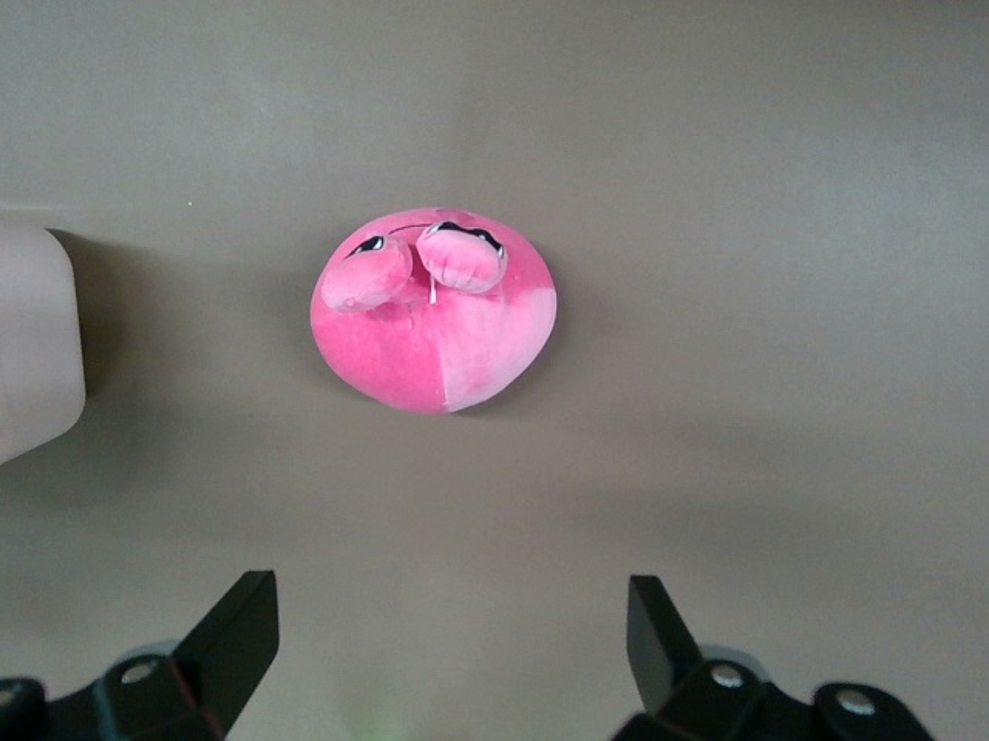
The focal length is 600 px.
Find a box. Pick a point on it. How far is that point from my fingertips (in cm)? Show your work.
Where the fingertips would meet: pixel (459, 590), depth ≈ 16.4 cm
Box: pixel (34, 348), depth ≈ 45.4 cm
Ahead = object depth - fingertip depth = 45.4 - 16.4 = 29.0 cm
Right of the fingertips ≈ -34.5 cm
Down from the fingertips ≈ -7.9 cm
Straight-line distance = √(ahead² + right² + down²) = √(29.0² + (-34.5)² + (-7.9)²) = 45.8 cm
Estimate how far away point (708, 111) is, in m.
0.494
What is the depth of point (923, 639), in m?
0.589
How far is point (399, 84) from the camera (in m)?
0.498
